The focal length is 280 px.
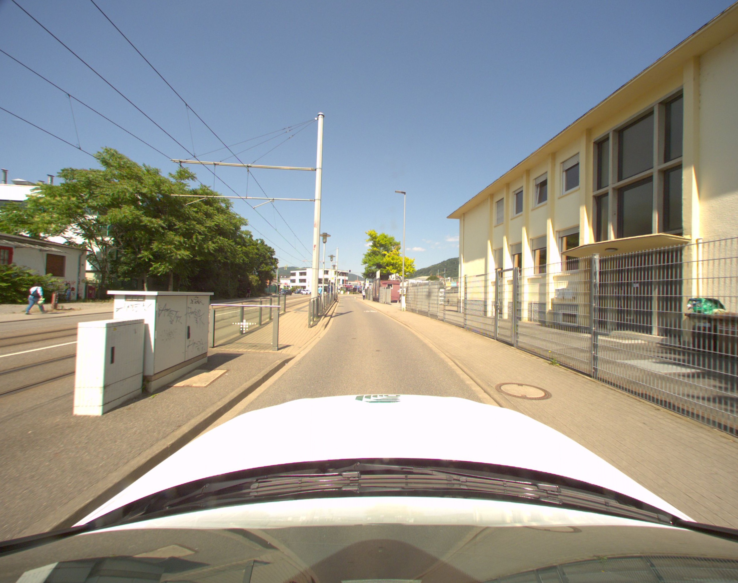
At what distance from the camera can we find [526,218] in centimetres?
1298

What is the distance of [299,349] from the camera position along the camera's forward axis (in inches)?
280

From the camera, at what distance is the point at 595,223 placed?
962 centimetres

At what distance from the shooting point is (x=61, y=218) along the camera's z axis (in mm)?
21539

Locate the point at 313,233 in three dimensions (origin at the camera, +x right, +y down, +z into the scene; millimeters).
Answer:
(-2962, -2701, 13452)

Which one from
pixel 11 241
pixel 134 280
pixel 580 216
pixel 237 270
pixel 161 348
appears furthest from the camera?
pixel 237 270

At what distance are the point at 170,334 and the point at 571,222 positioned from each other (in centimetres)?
1276

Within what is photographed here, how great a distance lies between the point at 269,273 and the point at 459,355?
53984 millimetres

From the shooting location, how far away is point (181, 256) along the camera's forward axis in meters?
21.8

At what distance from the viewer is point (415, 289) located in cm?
1890

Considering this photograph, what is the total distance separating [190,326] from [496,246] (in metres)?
15.2

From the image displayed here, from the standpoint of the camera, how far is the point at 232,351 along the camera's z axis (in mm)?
6387

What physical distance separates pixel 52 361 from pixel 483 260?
17.7 metres

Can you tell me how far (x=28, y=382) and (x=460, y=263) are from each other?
20.2m

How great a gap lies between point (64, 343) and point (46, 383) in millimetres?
3715

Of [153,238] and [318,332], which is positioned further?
[153,238]

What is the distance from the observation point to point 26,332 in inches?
317

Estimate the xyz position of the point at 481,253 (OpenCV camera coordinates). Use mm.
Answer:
(6669, -2206, 17128)

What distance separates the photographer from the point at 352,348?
7.31m

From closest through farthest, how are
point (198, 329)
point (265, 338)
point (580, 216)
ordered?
point (198, 329)
point (265, 338)
point (580, 216)

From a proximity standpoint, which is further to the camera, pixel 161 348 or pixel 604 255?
pixel 604 255

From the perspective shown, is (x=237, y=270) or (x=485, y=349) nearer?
(x=485, y=349)

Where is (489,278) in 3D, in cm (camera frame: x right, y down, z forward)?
(669, -64, 1607)
